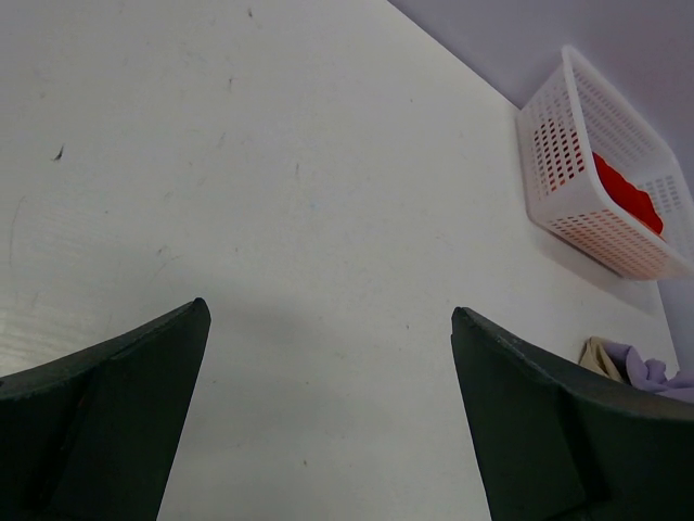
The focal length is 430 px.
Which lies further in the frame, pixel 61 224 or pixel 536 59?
pixel 536 59

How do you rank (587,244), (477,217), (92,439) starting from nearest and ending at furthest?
(92,439), (477,217), (587,244)

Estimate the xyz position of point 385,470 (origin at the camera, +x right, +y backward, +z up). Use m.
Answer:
(0.029, -0.308, -0.151)

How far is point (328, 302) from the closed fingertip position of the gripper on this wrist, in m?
0.18

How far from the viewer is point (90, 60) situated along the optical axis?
281mm

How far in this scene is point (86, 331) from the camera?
0.23 m

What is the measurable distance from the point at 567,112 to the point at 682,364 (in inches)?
20.01

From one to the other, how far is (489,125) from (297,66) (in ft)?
1.01

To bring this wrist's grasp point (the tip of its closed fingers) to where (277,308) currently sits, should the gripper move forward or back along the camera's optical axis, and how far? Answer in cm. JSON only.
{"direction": "forward", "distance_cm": 15.0}

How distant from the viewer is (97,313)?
0.767ft

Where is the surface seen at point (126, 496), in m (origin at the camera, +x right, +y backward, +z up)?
(-0.050, -0.096, -0.053)

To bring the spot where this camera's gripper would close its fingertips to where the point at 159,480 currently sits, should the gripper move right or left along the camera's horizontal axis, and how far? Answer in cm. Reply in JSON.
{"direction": "left", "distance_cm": 4.4}

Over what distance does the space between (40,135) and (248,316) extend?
164mm

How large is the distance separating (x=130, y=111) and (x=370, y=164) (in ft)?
0.69

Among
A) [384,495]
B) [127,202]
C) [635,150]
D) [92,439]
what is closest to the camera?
[92,439]

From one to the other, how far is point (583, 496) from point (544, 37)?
2.126ft

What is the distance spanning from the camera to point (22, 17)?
0.26 meters

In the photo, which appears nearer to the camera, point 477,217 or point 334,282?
point 334,282

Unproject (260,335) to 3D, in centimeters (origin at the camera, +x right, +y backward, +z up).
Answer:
(-5.7, -28.6, -4.9)

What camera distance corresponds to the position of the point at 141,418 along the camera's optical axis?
103mm

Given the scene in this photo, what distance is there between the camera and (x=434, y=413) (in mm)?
352

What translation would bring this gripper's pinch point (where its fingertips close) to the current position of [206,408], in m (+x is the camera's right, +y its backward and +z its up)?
(-0.076, -0.101, -0.069)

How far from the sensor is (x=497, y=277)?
47.1cm

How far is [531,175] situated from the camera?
0.57 m

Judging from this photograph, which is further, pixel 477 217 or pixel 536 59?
pixel 536 59

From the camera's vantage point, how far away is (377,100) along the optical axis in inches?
17.76

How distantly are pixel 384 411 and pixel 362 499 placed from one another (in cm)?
6.2
